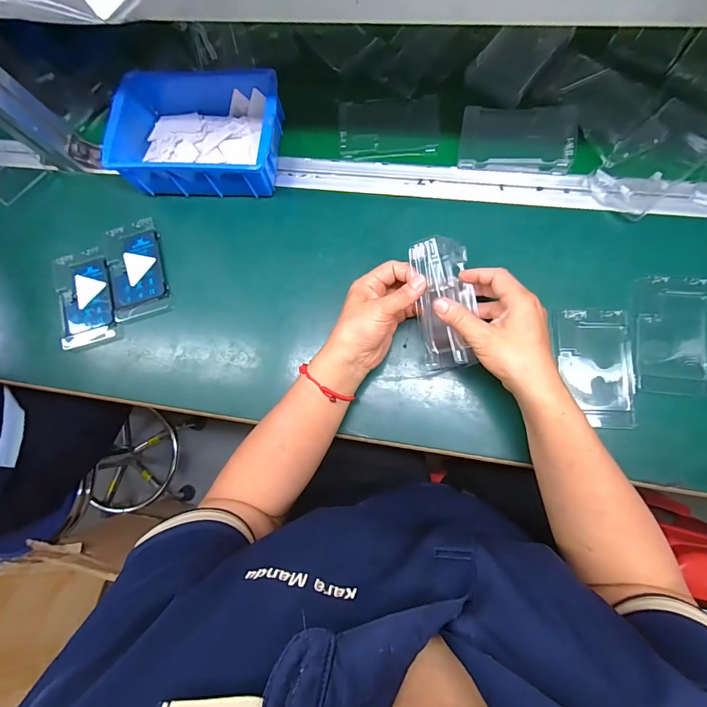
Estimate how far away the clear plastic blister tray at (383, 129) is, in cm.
47.9
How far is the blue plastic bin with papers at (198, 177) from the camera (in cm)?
47.0
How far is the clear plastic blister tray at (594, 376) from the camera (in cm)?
41.2
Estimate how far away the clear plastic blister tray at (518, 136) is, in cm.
44.4
